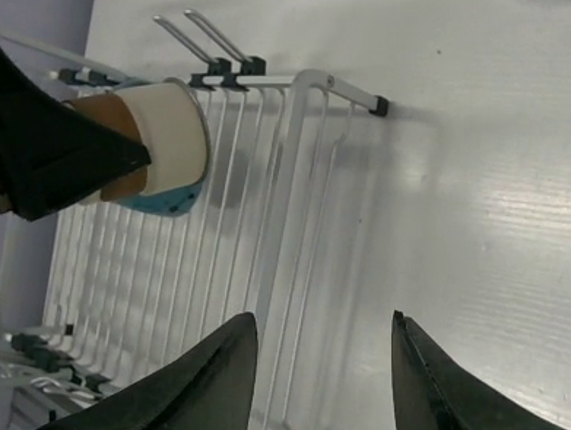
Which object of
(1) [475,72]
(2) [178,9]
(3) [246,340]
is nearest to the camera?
(3) [246,340]

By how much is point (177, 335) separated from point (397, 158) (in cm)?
30.4

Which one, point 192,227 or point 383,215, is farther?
point 192,227

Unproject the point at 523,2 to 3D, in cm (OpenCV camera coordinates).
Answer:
(16.1, -14.4, 38.2)

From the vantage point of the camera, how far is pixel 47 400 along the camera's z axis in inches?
29.86

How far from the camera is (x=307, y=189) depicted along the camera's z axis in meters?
0.497

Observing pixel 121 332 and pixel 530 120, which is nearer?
pixel 530 120

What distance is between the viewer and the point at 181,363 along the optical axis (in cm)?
10.9

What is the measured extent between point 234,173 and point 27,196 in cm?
27.4

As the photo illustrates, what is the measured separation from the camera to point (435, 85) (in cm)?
42.2

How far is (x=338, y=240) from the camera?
0.467m

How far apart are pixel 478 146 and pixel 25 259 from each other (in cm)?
64.0

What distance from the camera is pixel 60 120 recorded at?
325 millimetres

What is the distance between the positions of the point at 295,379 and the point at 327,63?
0.888 feet

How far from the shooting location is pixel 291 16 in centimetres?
53.9

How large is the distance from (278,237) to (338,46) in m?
0.197

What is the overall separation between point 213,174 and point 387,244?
0.733 feet

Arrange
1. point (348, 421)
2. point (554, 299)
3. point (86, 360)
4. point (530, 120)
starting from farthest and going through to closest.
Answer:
point (86, 360)
point (348, 421)
point (530, 120)
point (554, 299)

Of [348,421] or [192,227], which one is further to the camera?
[192,227]

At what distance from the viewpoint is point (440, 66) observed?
42.1cm

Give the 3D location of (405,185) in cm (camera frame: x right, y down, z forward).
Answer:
(9.1, -2.2, 42.9)

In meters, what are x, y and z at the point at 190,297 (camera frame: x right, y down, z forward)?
(-0.095, 0.084, 0.586)

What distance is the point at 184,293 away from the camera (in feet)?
1.952
